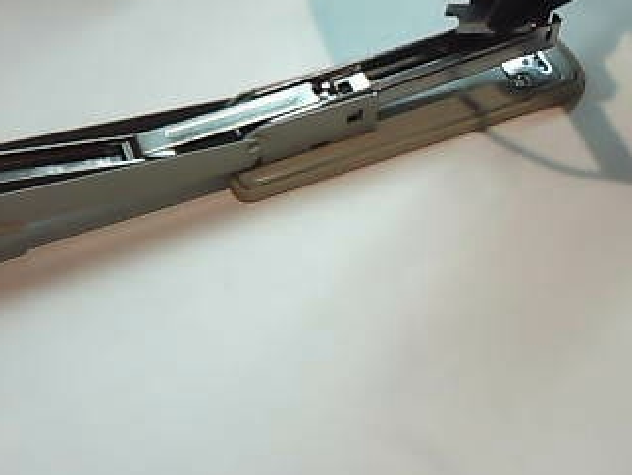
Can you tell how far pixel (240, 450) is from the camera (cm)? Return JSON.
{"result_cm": 28.8}

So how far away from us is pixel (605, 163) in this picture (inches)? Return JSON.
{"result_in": 13.8}

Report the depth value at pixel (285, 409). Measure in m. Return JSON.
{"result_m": 0.295}

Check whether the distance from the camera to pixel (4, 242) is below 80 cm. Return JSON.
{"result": true}

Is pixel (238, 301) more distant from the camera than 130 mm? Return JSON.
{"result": true}

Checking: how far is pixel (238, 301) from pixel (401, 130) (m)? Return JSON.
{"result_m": 0.095}

